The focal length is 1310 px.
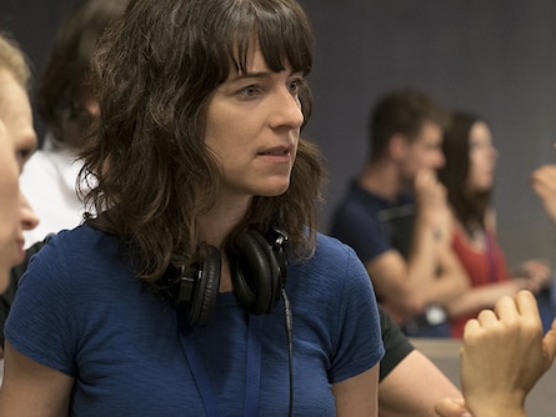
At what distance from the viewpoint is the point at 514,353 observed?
143 cm

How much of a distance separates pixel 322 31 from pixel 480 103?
1.03 meters

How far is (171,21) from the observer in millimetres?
1838

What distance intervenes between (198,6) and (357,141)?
6.14 meters

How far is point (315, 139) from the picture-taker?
7.87 metres

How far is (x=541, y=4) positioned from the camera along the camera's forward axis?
25.0 ft

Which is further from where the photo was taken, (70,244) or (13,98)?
(70,244)

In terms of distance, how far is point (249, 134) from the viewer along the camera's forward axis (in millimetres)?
1852

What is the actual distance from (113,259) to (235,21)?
0.37 m

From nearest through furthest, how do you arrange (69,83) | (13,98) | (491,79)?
(13,98) → (69,83) → (491,79)

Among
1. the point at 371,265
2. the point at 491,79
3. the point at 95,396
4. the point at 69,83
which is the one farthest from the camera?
the point at 491,79

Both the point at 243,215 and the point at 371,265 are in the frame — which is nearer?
the point at 243,215

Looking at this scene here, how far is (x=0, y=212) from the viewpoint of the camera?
4.40 feet

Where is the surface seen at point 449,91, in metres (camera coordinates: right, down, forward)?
(1.01, -0.69, 7.73)

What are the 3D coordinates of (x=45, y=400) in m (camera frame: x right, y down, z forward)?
(-0.32, 0.26, 1.81)

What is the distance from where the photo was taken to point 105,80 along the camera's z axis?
1.93 meters

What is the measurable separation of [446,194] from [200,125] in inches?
153

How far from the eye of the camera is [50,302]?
1.81m

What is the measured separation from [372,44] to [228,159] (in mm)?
6110

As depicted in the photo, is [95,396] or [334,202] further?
[334,202]

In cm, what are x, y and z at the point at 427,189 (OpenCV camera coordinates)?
(63, -8, 547)

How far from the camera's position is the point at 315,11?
791 cm

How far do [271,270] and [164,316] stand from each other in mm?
162
